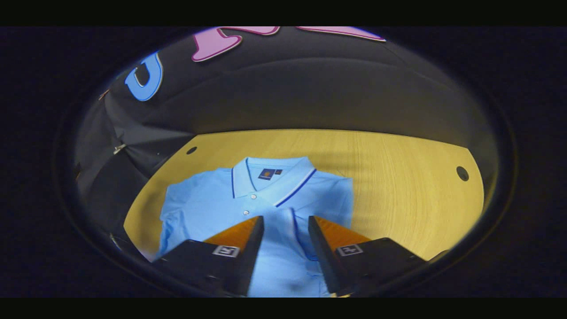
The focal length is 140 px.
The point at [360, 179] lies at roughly 23.1 cm from the camera.
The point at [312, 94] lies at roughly 24.5 cm from the camera.
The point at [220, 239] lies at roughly 8.8 cm from the camera.
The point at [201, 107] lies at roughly 32.5 cm from the camera.
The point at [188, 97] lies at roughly 26.3 cm from the camera.
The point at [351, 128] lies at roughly 32.2 cm from the camera.
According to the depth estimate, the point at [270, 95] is 27.0 cm from the camera.
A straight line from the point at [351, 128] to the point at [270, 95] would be 23.9 cm long.
